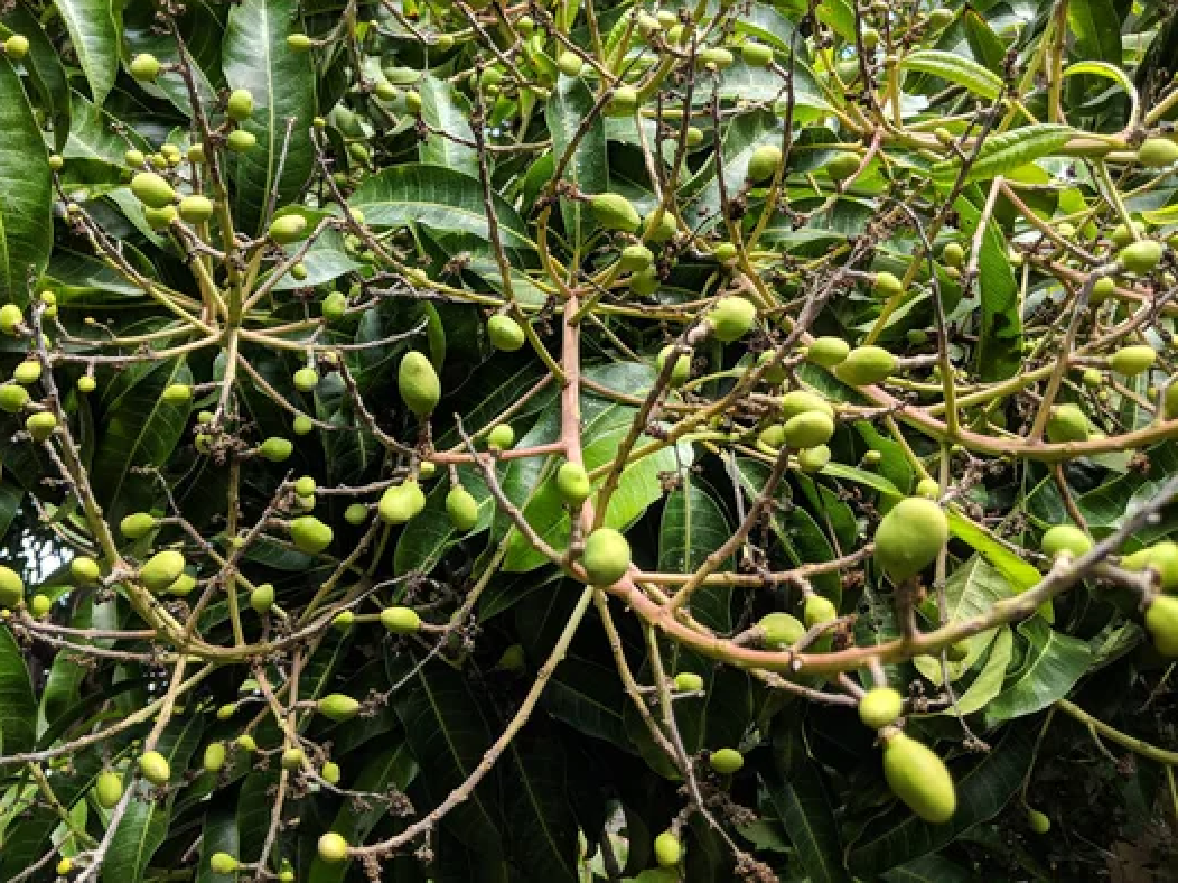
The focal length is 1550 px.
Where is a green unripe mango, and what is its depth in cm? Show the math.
Position in the image: (919, 778)
Endpoints: (890, 736), (948, 819)
Span in the image = sqrt((948 - 890)^2 + (819 - 736)^2) = 101 px
Physical span: about 3.3 cm
Depth = focal length * physical span / span in the image = 1550 * 3.3 / 101 = 50.6 cm
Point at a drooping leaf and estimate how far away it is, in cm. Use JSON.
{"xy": [272, 101], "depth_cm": 90.3}
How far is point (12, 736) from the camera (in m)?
0.802
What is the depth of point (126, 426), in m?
0.864
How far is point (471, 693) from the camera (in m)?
0.874
